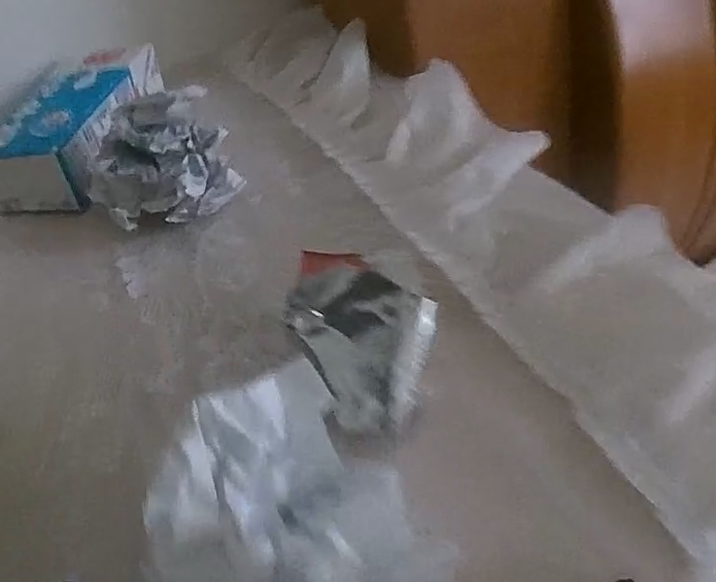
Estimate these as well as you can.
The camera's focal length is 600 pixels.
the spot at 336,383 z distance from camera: 7.0 inches
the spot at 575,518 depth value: 6.1 inches
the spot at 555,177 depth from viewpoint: 16.7 inches
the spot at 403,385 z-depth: 7.0 inches
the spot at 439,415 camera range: 7.2 inches
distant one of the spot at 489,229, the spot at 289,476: The spot at 489,229
